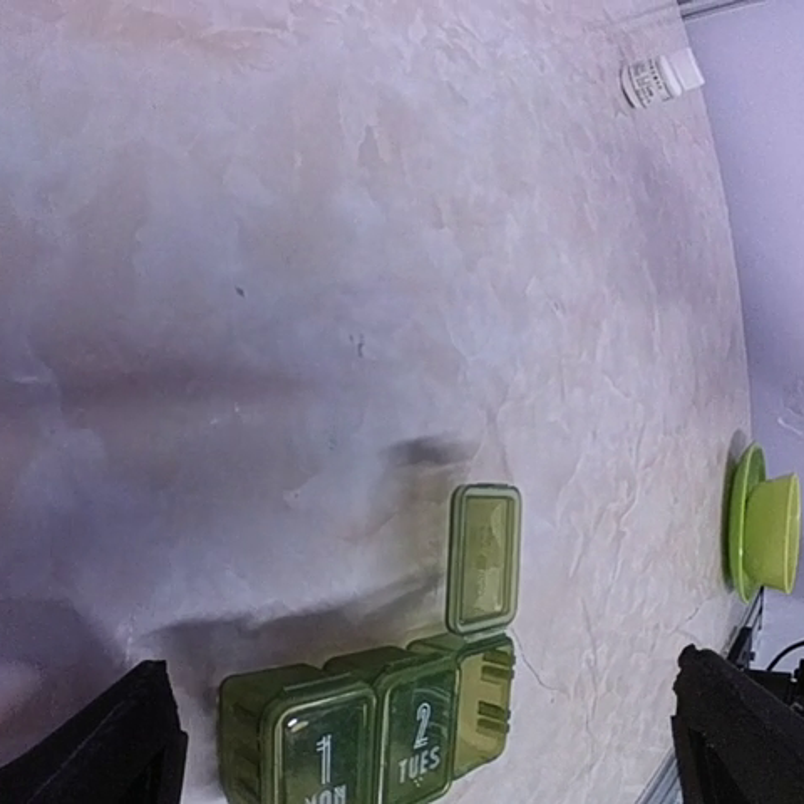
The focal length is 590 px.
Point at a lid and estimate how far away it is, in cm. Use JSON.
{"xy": [486, 511], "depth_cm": 15.7}
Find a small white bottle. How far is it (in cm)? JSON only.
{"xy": [657, 79], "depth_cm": 31.1}
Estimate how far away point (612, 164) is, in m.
0.296
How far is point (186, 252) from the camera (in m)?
0.115
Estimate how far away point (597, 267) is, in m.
0.267
